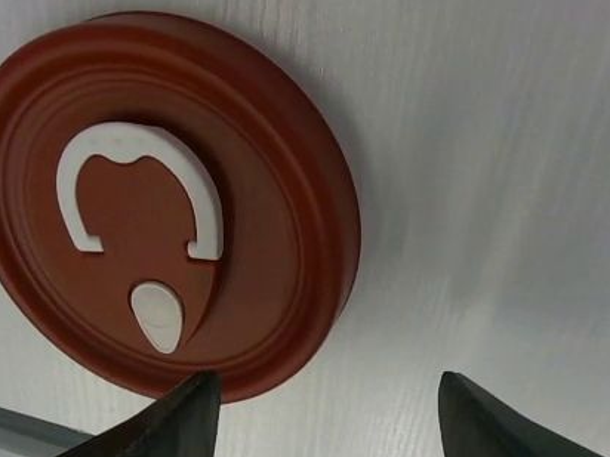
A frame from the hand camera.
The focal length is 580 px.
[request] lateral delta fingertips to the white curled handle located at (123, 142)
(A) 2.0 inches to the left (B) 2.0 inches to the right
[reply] A
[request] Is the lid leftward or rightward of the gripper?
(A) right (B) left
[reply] B
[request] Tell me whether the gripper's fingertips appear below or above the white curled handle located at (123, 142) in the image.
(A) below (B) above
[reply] A
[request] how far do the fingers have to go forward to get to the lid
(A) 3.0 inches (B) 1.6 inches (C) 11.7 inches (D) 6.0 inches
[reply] B
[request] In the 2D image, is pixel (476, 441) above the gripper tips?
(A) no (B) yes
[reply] A
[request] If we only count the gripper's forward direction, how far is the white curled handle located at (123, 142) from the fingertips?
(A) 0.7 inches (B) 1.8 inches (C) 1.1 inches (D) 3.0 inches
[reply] B
